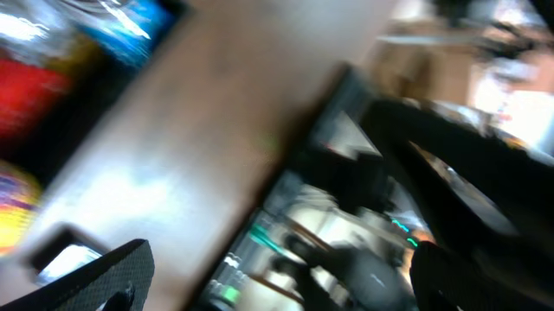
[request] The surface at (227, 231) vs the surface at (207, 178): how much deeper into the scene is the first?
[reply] 5.3 centimeters
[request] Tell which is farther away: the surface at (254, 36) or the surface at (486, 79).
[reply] The surface at (486, 79)
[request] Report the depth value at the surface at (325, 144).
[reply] 45.9 centimeters
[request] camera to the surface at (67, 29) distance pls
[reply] 17.2 centimeters
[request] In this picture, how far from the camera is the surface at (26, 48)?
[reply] 15.9 centimeters
